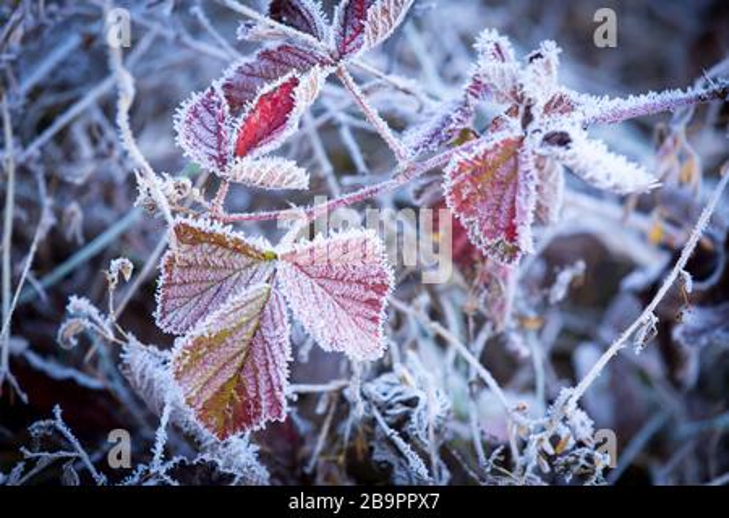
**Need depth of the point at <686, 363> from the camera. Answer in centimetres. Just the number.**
42.0

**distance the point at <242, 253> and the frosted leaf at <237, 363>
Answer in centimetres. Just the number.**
2.9

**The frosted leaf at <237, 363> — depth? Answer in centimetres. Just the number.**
29.0

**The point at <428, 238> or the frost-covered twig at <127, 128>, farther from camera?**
point at <428, 238>

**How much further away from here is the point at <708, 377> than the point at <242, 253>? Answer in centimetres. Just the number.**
15.6

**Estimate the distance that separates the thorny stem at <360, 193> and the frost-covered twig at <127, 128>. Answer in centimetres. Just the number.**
7.3

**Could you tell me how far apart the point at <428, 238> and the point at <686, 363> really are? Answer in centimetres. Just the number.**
12.4

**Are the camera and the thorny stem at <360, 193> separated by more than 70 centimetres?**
no

